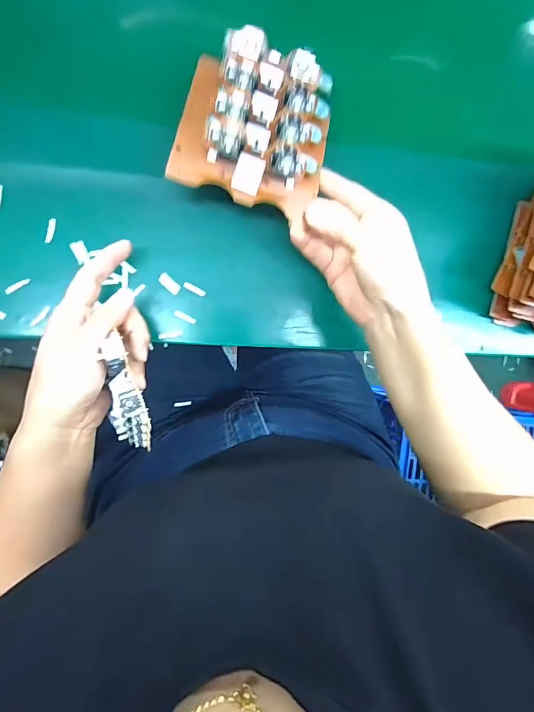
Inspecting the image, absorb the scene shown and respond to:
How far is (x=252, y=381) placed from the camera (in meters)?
0.54

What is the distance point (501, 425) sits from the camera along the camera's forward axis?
341 mm

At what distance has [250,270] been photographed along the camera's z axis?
1.262 feet

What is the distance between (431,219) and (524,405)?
742mm

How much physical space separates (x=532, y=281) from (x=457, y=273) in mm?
462

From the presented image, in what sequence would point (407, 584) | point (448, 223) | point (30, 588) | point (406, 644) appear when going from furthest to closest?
point (448, 223) → point (30, 588) → point (407, 584) → point (406, 644)

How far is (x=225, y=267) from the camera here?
0.38 meters

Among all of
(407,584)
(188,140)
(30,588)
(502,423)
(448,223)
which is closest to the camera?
(407,584)

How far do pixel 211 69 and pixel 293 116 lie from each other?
0.311 feet

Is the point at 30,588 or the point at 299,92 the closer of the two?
the point at 30,588

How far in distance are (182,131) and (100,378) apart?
0.20 metres

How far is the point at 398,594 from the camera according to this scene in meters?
0.19

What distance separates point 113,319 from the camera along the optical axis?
0.940 feet

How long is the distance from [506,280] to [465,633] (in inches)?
12.96

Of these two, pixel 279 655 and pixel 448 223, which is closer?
pixel 279 655

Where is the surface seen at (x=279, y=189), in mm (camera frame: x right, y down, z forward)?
(10, -136, 308)

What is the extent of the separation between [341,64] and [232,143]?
2.117 ft

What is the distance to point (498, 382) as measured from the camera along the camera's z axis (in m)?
1.28

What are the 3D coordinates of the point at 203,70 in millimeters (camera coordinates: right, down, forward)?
(-52, -235, 308)

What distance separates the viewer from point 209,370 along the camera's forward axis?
542 millimetres

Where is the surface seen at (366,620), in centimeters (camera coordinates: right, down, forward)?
(4.6, 12.2, 18.0)

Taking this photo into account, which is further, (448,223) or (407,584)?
(448,223)

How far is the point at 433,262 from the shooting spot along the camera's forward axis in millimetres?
807
